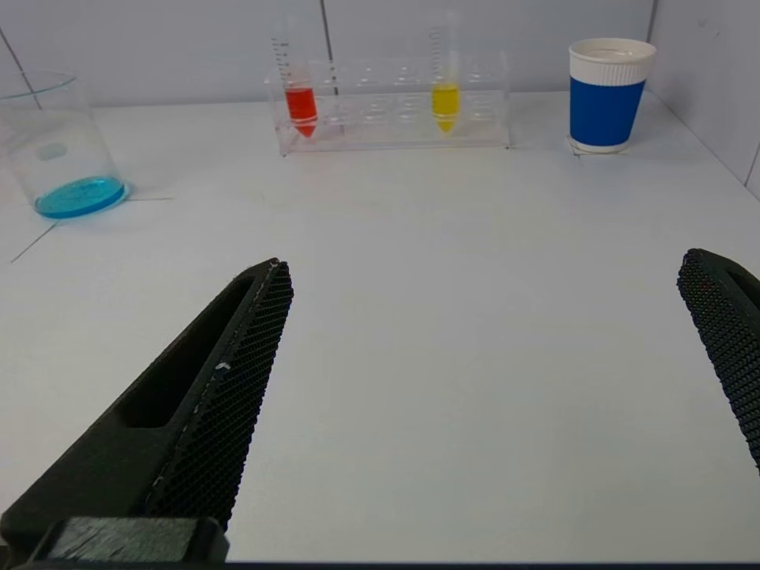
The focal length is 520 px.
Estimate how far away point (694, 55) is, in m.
0.53
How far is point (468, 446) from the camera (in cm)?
25.1
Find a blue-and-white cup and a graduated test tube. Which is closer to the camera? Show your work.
Blue-and-white cup: at (609, 60), depth ≈ 44.6 cm
Graduated test tube: at (299, 81), depth ≈ 51.8 cm
Comparison: 44.6 < 51.8
Answer: blue-and-white cup
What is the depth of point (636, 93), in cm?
47.1
